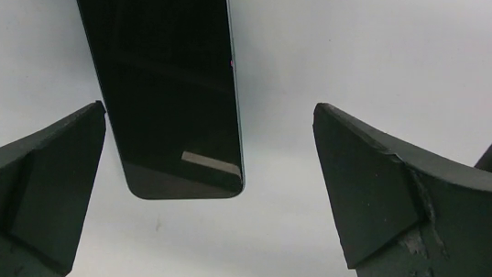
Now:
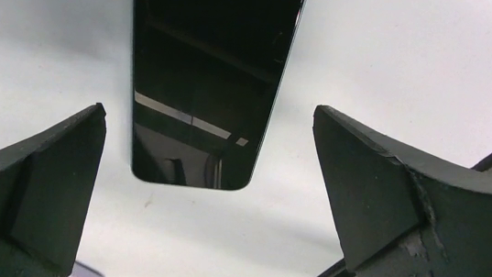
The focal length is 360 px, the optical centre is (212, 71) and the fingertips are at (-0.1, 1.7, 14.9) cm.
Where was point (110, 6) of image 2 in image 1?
[72, 29]
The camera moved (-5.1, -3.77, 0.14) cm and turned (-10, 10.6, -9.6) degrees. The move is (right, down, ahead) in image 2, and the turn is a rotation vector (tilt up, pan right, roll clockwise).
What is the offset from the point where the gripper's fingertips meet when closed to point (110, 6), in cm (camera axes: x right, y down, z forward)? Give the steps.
Same point in image 1: (72, 29)
Lens distortion: small
Corrected for the turn = (72, 29) rotated by (10, -10.6, 9.6) degrees = (-4, -77)
Parallax in x = -4 − 110 = -114 px
Pixels from centre = -4 − 212 = -216 px
Depth = (focal length × move right − pixels from centre × move ahead) ÷ parallax = (360 × (-5.1) − (-216) × 0.14) ÷ (-114) = (-1836 − (-30.24)) ÷ (-114) = -1805.76 ÷ (-114) = 15.8 cm
Right of the camera = (x − centre x) × depth ÷ focal length = (110 − 212) × 15.8 ÷ 360 = -4.5 cm
Down from the camera = (y − centre y) × depth ÷ focal length = (6 − 71) × 15.8 ÷ 360 = -2.9 cm
From the fingertips = (right, down, depth) − fingertips = (-4.5, -2.9, 15.8) − (-0.1, 1.7, 14.9) = (-4.4, -4.6, 0.9) cm
Between the fingers? no
